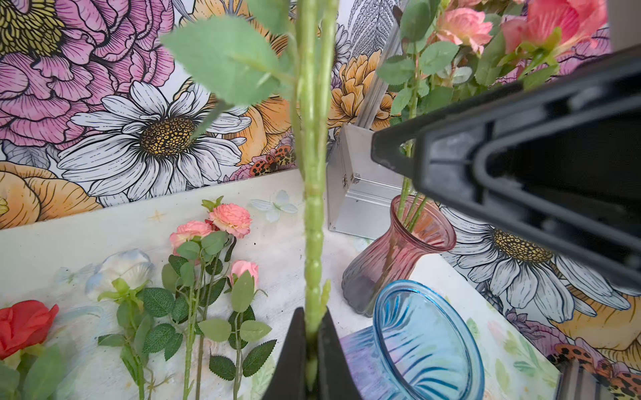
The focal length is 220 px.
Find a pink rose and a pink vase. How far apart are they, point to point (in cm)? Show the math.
Pink rose: pixel (230, 217), depth ≈ 41.3 cm
Pink vase: pixel (384, 264), depth ≈ 37.3 cm
Offset in the image plane ≈ 27.8 cm
Depth offset = 41.3 - 37.3 = 4.0 cm
Straight-line distance = √(offset in the image plane² + depth offset²) = √(27.8² + 4.0²) = 28.1 cm
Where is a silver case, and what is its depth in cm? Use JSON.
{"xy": [364, 186], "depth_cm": 47.6}
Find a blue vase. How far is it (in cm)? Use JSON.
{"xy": [412, 357], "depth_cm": 23.5}
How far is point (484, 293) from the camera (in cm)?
59.9
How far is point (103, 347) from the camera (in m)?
0.30
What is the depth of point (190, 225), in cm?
39.5
